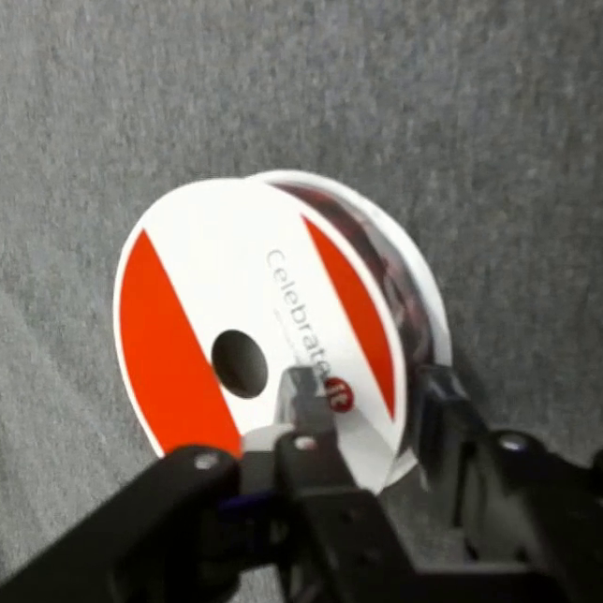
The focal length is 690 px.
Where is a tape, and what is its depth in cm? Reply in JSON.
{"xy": [274, 279], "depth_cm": 16.6}
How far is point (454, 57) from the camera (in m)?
0.155
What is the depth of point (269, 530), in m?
0.121
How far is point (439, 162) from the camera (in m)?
0.163
